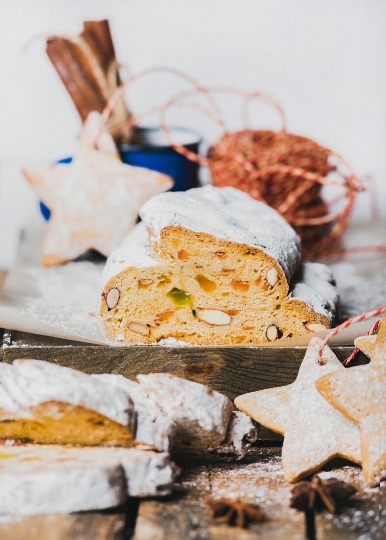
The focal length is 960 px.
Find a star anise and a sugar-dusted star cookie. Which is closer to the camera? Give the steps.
Star anise: pixel (320, 494), depth: about 41.5 cm
Sugar-dusted star cookie: pixel (92, 197), depth: about 60.7 cm
Compare the depths: 41.5 < 60.7
Closer: star anise
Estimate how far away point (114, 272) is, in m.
0.493
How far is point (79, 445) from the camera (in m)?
0.427
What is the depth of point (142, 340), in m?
0.497
